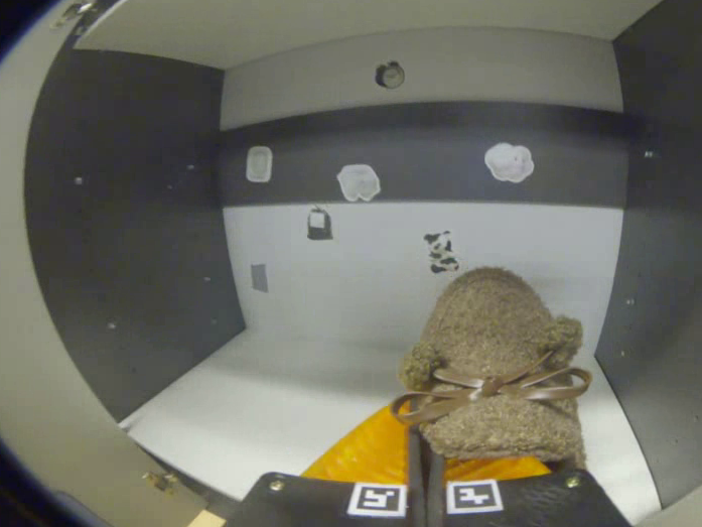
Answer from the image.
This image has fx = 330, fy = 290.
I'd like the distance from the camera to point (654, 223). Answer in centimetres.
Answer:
18.1 cm
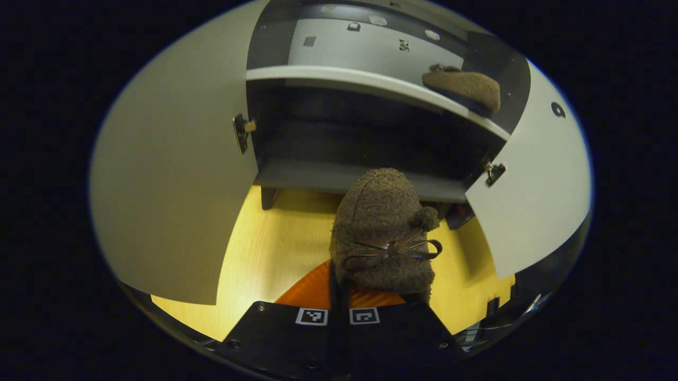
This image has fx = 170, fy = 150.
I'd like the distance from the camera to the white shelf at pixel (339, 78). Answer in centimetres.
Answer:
15.3 cm
